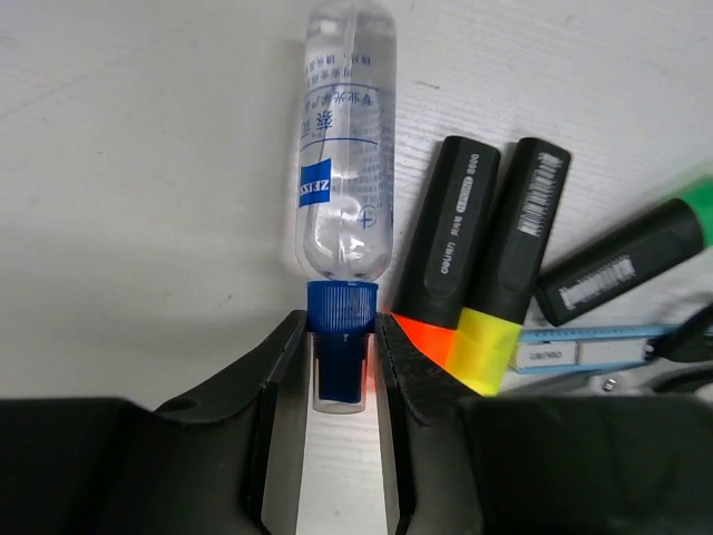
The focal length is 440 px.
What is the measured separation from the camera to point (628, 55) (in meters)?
0.185

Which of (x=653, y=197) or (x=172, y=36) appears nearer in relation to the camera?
(x=172, y=36)

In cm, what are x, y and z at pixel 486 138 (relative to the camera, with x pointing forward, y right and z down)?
(17.9, 5.2, -5.6)

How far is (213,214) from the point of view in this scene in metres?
0.166

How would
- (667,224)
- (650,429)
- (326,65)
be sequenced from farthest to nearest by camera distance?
1. (667,224)
2. (326,65)
3. (650,429)

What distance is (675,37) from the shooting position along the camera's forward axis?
0.188 m

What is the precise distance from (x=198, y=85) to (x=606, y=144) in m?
0.170

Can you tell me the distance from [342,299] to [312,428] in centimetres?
7.5

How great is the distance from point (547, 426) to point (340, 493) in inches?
6.88

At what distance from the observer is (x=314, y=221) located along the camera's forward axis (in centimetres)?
13.4

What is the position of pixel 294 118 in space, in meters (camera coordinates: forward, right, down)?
(0.167, -0.025, -0.059)

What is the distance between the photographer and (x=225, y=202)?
0.544 feet

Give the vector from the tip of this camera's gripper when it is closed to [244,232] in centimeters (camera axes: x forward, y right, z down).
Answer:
(1.9, -3.9, -3.2)

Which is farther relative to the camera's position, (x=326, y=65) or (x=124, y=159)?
(x=124, y=159)

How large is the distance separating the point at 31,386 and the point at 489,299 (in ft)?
0.581

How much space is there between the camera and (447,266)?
6.57 inches

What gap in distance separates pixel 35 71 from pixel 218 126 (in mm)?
64

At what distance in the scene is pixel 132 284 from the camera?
0.537ft

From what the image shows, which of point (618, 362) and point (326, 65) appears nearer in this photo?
point (326, 65)

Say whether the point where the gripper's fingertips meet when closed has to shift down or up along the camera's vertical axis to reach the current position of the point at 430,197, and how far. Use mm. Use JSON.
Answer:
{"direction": "up", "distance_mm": 46}

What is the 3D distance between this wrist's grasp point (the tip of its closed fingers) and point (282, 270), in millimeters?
38

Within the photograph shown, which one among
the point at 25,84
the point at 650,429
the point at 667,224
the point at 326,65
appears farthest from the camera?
the point at 667,224

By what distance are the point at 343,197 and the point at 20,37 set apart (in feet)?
0.423

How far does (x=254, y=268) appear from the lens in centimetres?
17.0

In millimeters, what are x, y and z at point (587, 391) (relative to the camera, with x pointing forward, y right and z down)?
(191, 101, 52)

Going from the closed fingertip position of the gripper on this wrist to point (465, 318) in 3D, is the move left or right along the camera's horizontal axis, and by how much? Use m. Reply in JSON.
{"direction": "right", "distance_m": 0.048}

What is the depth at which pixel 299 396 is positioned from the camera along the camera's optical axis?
0.374 ft
